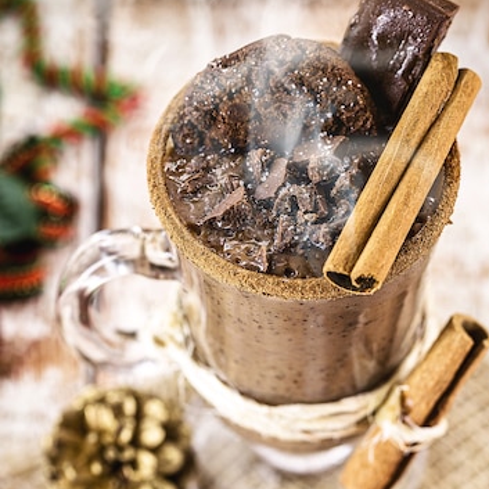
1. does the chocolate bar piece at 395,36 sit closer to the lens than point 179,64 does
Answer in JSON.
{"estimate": true}
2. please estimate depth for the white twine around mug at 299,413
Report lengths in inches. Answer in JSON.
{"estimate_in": 17.9}
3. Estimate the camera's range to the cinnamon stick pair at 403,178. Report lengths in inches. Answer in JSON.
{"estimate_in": 15.7}
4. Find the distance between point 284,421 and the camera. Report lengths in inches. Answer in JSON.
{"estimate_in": 18.1}
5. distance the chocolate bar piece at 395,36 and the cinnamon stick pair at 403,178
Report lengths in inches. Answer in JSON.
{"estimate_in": 1.5}
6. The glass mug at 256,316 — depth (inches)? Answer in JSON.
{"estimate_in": 16.4}
